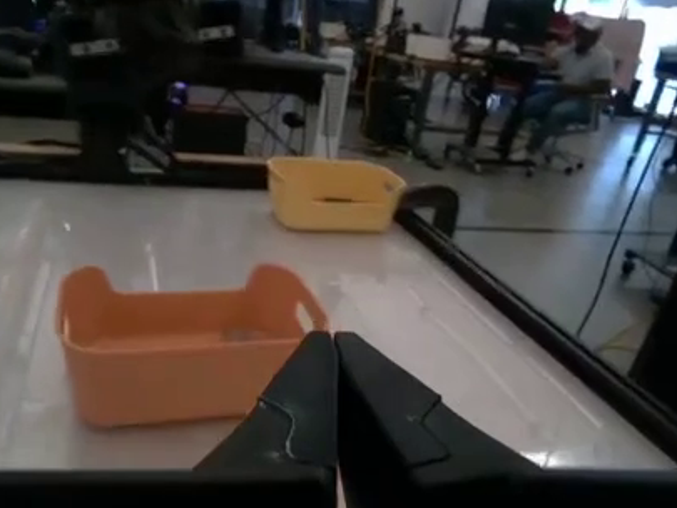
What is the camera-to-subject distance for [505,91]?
192.75 inches

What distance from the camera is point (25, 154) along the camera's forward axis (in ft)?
2.235

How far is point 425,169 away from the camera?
178.02 inches

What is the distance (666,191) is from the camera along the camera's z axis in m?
4.556

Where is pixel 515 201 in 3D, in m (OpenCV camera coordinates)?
(1.257, -0.376, 4.074)

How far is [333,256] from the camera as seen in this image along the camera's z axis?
577 mm

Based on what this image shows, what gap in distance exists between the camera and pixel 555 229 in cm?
359.3

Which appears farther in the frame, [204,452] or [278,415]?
[204,452]

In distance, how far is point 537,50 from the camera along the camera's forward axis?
15.394ft

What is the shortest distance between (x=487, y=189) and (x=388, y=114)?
1253 mm

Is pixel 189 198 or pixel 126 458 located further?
pixel 189 198

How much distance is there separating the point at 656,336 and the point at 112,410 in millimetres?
1629

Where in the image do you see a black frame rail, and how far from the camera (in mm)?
(560,343), 455 mm

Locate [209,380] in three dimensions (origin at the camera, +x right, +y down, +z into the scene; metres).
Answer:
(-0.071, 0.069, 0.290)

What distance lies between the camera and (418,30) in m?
5.292

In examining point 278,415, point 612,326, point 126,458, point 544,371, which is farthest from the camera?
point 612,326

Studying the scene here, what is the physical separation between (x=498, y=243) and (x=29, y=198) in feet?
9.573

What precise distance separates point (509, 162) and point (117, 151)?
4593 mm
